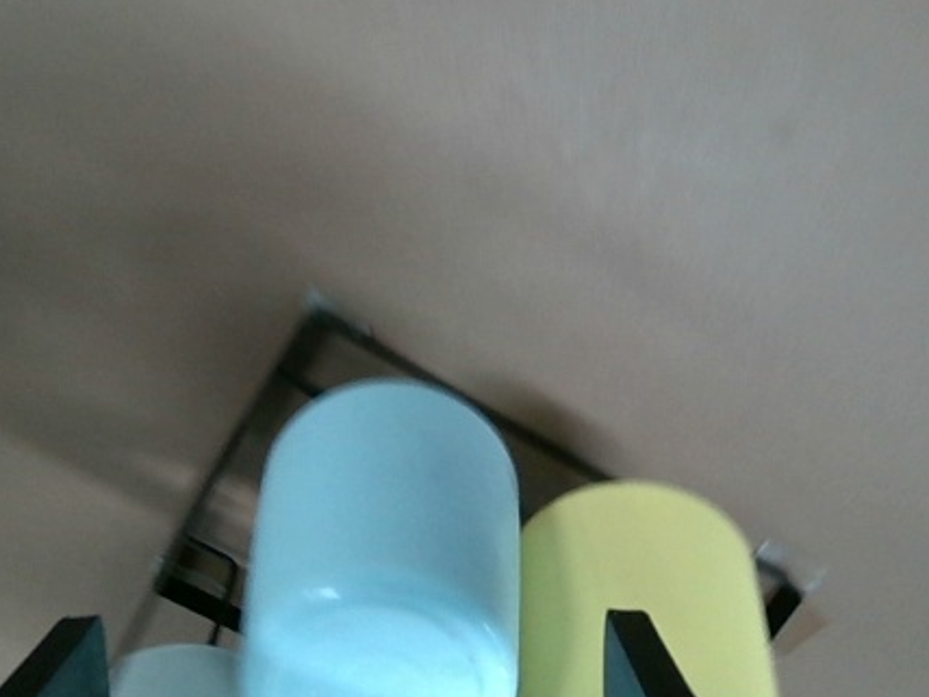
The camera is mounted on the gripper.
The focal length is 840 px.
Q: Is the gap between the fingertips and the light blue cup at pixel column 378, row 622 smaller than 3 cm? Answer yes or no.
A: yes
